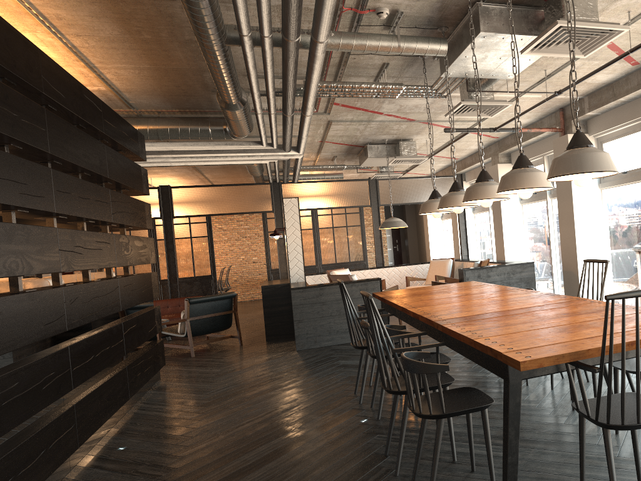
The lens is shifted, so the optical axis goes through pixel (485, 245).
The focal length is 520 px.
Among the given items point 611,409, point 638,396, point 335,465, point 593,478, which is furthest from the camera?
point 335,465

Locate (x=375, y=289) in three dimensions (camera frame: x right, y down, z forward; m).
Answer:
(-1.51, 0.60, 7.18)

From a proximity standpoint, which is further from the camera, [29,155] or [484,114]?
[484,114]

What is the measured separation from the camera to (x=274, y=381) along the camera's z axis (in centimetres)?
528

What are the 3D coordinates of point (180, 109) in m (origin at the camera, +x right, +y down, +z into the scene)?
(-3.64, -1.63, 6.20)

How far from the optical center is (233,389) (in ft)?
16.7

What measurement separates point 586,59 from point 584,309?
3.41 metres

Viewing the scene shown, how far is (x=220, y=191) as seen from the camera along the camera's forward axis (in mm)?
10261

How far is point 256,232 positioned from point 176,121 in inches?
363

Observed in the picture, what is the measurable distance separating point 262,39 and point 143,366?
350 centimetres

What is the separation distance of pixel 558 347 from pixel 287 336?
6559mm

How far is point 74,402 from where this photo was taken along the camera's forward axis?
3.46m

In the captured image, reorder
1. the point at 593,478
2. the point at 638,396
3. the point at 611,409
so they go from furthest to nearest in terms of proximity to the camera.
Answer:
the point at 593,478 → the point at 611,409 → the point at 638,396

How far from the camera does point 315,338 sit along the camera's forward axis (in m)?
6.89

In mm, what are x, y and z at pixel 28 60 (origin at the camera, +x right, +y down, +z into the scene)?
(-2801, -1133, 3186)

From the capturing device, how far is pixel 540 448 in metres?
3.12

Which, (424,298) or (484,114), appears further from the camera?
(484,114)

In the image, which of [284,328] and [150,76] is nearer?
[150,76]

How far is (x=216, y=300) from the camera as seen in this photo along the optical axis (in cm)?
737

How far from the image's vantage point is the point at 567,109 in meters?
7.76

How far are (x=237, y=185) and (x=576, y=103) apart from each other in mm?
6898

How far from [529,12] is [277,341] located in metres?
5.89

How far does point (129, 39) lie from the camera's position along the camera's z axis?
13.6 ft
